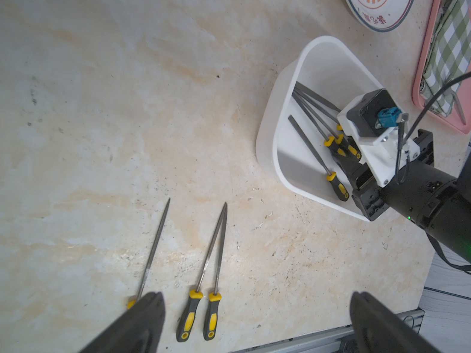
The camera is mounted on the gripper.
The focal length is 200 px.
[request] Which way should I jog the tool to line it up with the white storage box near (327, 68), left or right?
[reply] Right.
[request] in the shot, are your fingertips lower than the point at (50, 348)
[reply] No.
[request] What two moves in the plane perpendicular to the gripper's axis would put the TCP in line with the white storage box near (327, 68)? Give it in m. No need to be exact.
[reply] 0.10 meters right and 0.09 meters up.
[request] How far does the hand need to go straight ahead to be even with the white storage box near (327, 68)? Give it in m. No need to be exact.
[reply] 0.23 meters.
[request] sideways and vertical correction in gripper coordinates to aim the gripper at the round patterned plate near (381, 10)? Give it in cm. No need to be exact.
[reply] 21 centimeters right and 17 centimeters up.
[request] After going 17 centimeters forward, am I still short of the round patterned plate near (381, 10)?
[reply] Yes.
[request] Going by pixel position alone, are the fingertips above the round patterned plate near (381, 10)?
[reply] No.
